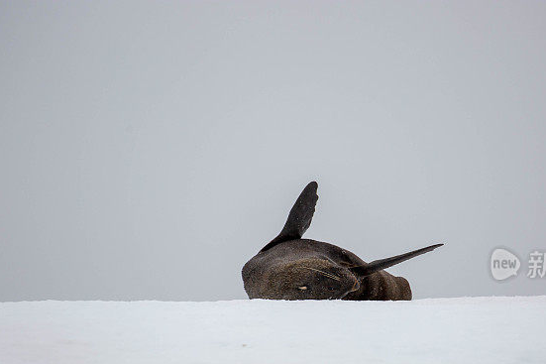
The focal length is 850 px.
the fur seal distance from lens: 432 centimetres.
